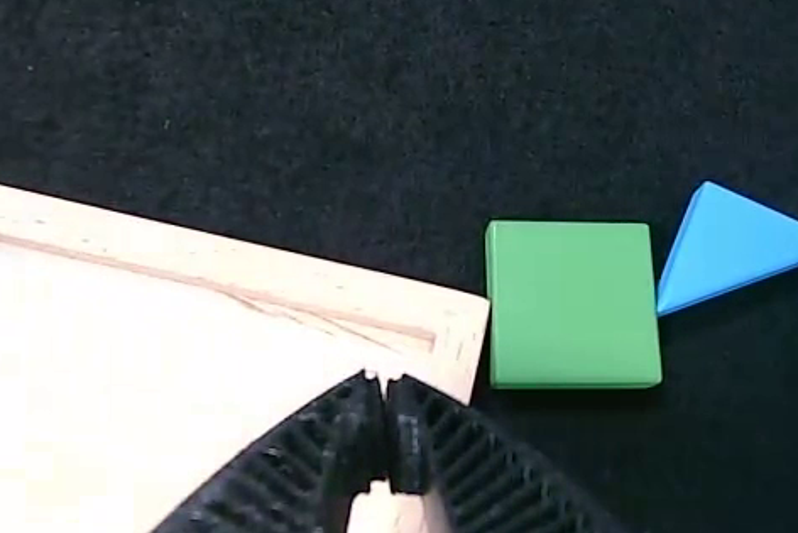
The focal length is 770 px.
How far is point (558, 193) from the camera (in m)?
0.18
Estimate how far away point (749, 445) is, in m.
0.17
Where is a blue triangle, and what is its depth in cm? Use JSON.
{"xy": [739, 249], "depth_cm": 17.0}
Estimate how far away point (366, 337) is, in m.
0.16
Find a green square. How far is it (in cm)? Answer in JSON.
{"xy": [573, 303], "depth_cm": 16.3}
